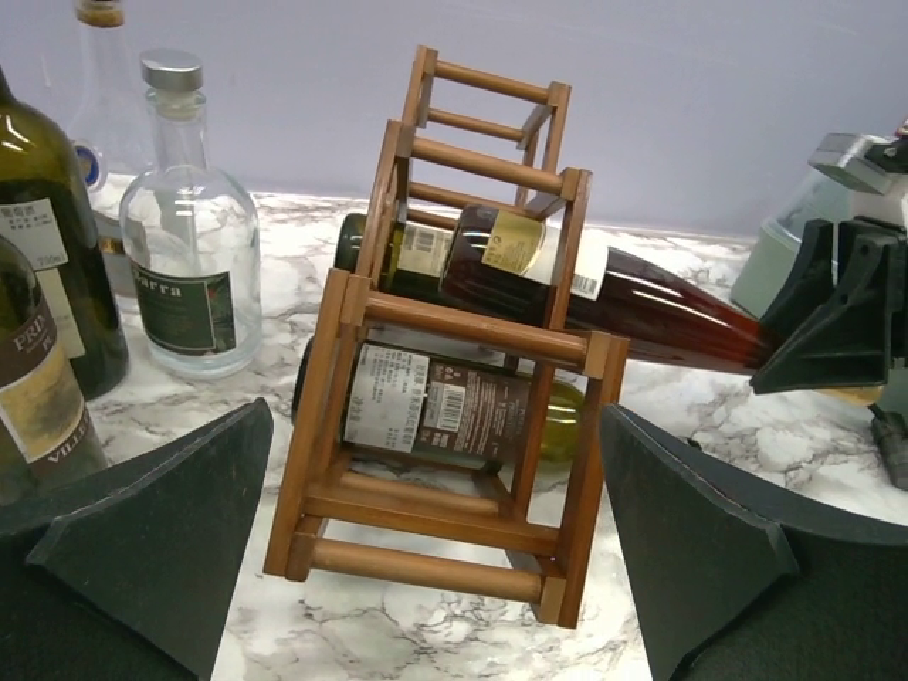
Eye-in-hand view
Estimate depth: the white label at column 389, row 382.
Around 359 mm.
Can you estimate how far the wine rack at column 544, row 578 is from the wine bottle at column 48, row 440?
Around 269 mm.
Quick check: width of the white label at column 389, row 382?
Around 45 mm.
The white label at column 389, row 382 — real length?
Around 67 mm.
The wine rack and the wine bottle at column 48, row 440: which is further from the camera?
The wine bottle.
